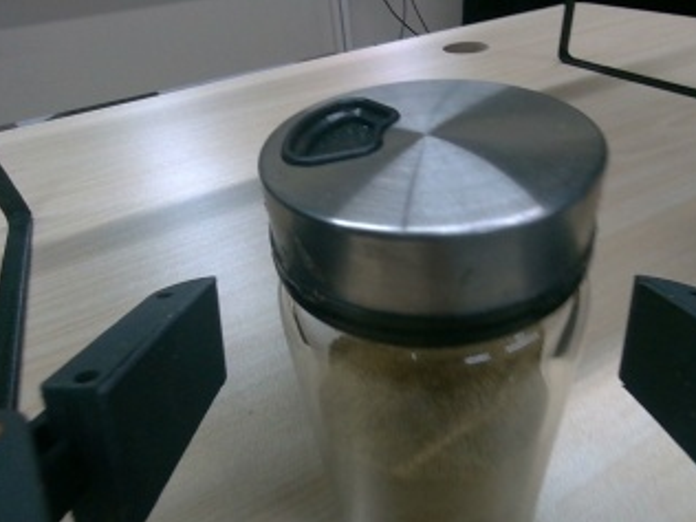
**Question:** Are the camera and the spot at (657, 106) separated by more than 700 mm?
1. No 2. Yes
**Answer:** 1.

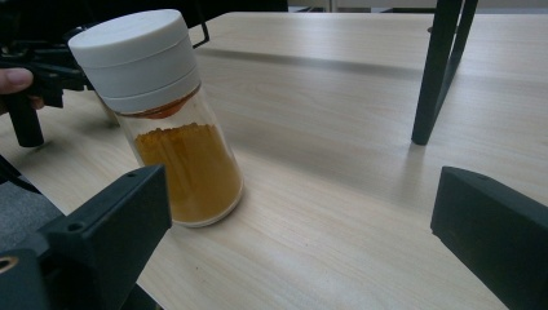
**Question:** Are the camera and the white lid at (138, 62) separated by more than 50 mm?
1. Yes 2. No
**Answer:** 1.

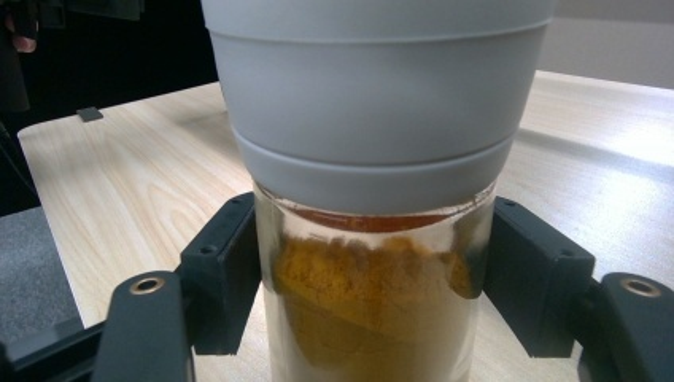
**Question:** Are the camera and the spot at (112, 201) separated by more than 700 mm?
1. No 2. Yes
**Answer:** 1.

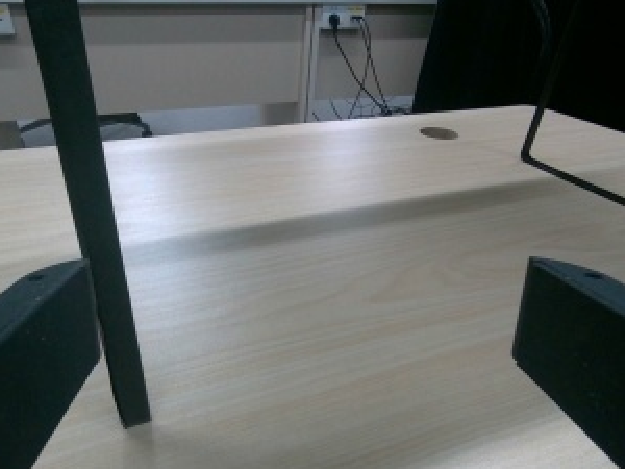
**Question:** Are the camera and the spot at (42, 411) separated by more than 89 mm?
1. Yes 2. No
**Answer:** 2.

